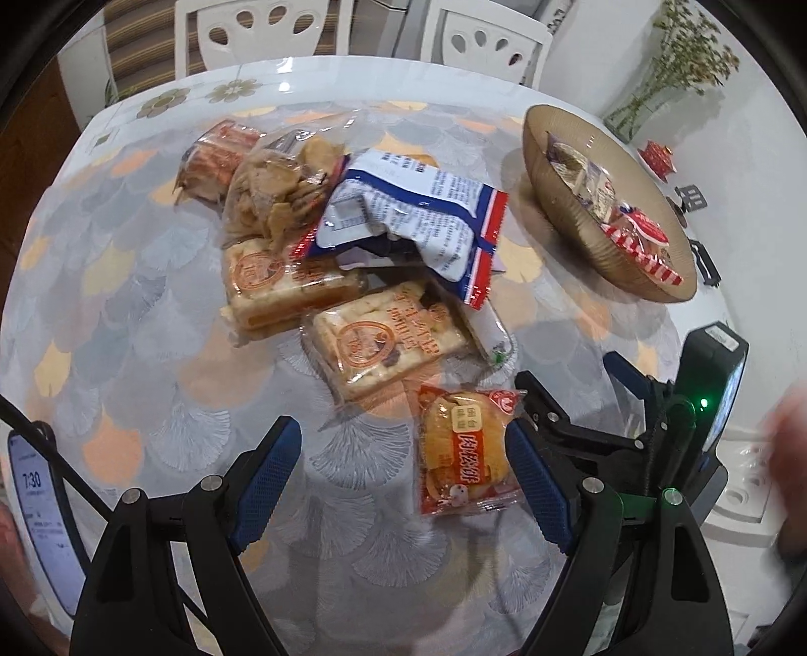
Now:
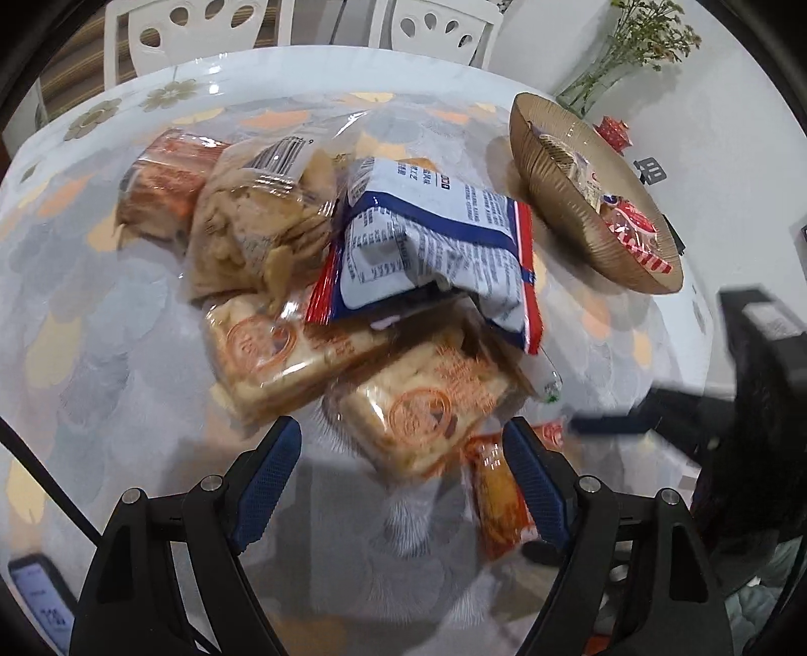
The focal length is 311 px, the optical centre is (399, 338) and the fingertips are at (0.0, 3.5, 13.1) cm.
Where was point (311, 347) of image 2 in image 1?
[293, 277]
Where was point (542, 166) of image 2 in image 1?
[543, 167]
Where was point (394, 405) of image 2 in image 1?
[344, 329]
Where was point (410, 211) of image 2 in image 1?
[378, 184]
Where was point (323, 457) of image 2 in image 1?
[291, 371]
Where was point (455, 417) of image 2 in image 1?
[397, 351]
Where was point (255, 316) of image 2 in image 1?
[260, 253]
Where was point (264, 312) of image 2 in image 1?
[267, 250]
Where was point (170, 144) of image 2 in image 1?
[224, 131]
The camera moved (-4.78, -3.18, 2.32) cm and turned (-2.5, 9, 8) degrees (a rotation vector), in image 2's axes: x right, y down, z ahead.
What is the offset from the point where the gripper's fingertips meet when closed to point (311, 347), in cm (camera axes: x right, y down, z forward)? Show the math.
Match in image 1: (293, 277)
Lens distortion: too large to triangulate
Estimated depth ≈ 11.6 cm
Right of the camera = (x − centre x) × depth / focal length = (311 − 399) × 11.6 / 311 = -3.3 cm
Down from the camera = (y − centre y) × depth / focal length = (347 − 338) × 11.6 / 311 = 0.3 cm
Offset = (right, down, depth) − fingertips = (-3.3, 0.3, 11.6) − (0.0, 3.5, 13.1) = (-3.3, -3.2, -1.5) cm
If I closed now, would that point be between the fingertips? no
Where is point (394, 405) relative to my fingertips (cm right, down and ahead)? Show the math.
Match in image 1: (344, 329)
Lens distortion: small
With the camera's turn undone = (344, 329) rotated by (2.5, -9, -8) degrees = (290, 326)
Disparity in x = 290 − 394 = -104 px
Pixels from centre = 290 − 399 = -109 px
Depth = (focal length × move right − pixels from centre × move ahead) / disparity = (311 × (-4.78) − (-109) × 2.32) / (-104) = (-1486.58 − (-252.88)) / (-104) = -1233.7 / (-104) = 11.9 cm
Right of the camera = (x − centre x) × depth / focal length = (394 − 399) × 11.9 / 311 = -0.2 cm
Down from the camera = (y − centre y) × depth / focal length = (405 − 338) × 11.9 / 311 = 2.6 cm
Offset = (right, down, depth) − fingertips = (-0.2, 2.6, 11.9) − (0.0, 3.5, 13.1) = (-0.2, -0.9, -1.2) cm
If I closed now, would that point be between the fingertips? maybe
